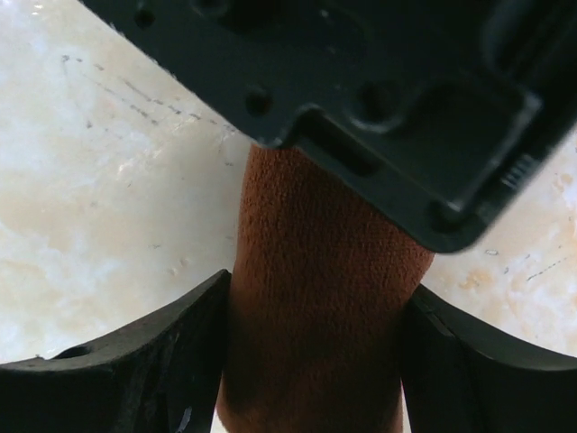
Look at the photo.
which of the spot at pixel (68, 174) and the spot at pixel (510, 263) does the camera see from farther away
the spot at pixel (510, 263)
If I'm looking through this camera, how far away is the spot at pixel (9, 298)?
approx. 154 mm
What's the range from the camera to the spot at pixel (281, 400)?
approx. 110 mm
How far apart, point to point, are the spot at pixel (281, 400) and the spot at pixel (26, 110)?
approx. 124 mm
